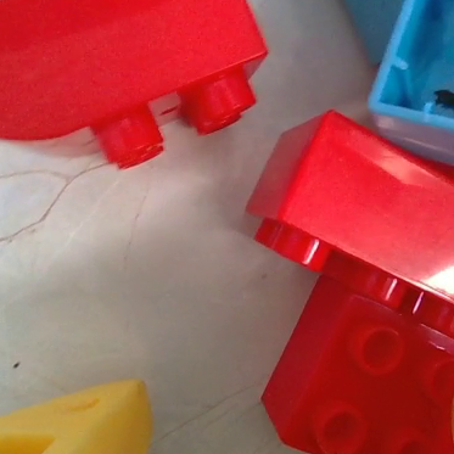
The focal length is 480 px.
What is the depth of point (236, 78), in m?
0.072
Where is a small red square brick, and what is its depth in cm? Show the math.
Position in the image: (371, 399)
Opposite edges: (284, 349), (449, 429)
Apparent span = √((449 - 284)² + (429 - 349)²) = 183 px
Physical span ≈ 3.6 cm
Distance = focal length · physical span / apparent span = 480 · 3.6 / 183 = 9.4 cm
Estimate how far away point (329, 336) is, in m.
0.088
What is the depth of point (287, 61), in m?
0.102
